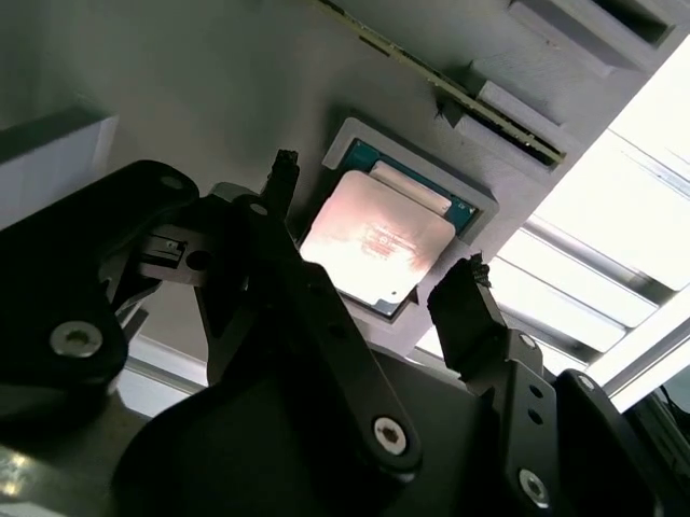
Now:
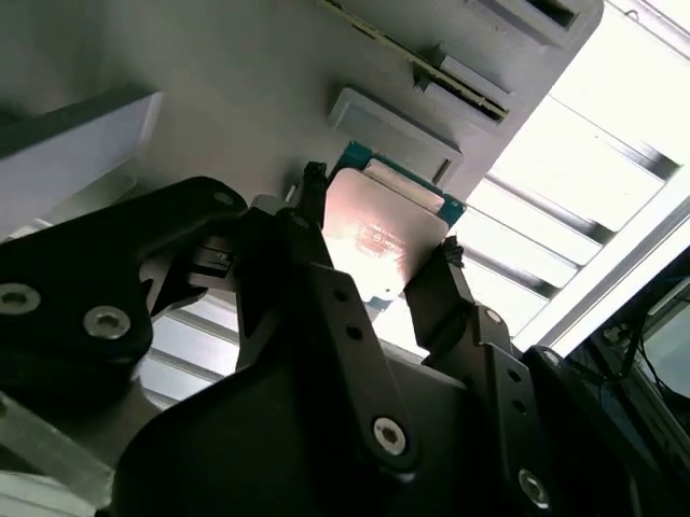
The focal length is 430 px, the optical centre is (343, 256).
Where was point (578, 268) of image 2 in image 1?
[627, 330]
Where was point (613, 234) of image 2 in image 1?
[674, 293]
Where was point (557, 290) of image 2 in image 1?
[600, 354]
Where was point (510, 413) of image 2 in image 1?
on the gripper
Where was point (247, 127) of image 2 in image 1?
[224, 162]
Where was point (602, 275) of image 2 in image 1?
[656, 339]
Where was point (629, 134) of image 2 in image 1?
out of view
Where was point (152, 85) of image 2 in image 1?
[102, 109]
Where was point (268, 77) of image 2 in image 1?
[251, 100]
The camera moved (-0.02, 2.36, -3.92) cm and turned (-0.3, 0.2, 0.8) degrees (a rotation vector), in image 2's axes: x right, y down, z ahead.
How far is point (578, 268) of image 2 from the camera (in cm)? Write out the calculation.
Match in image 1: (627, 330)
Lens distortion: small
With the camera's turn undone = (627, 330) rotated by (0.3, -0.2, -0.8) degrees = (626, 324)
Disparity in y = 324 - 268 = 56 px
Pixels from centre = 324 - 256 = 68 px
Depth = (focal length * move down - pixels from centre * move ahead) / disparity = (430 * 2.36 - 68 * (-3.92)) / 56 = (1014.8 - (-266.56)) / 56 = 1281.36 / 56 = 22.9 cm
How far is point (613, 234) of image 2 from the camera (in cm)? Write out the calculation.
Match in image 1: (674, 293)
Lens distortion: small
With the camera's turn undone = (674, 293) rotated by (0.3, -0.2, -0.8) degrees = (672, 286)
Disparity in x = 672 - 613 = 59 px
Pixels from centre = 672 - 343 = 329 px
Depth = (focal length * move right - pixels from centre * move ahead) / disparity = (430 * (-0.02) - 329 * (-3.92)) / 59 = (-8.6 - (-1289.68)) / 59 = 1281.08 / 59 = 21.7 cm
